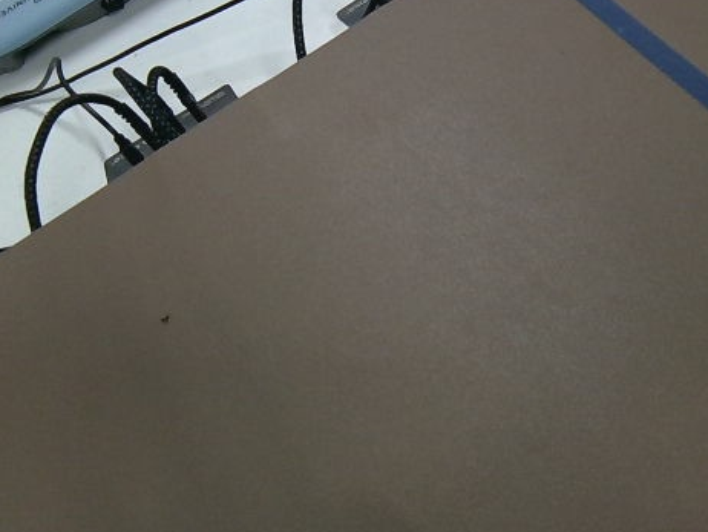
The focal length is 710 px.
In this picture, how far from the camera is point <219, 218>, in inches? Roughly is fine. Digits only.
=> 12
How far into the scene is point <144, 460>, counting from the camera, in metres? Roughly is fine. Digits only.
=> 0.25
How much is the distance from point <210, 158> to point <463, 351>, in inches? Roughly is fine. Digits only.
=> 6
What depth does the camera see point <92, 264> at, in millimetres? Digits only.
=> 300
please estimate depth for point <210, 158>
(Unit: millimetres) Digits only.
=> 309
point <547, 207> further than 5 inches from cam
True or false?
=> true
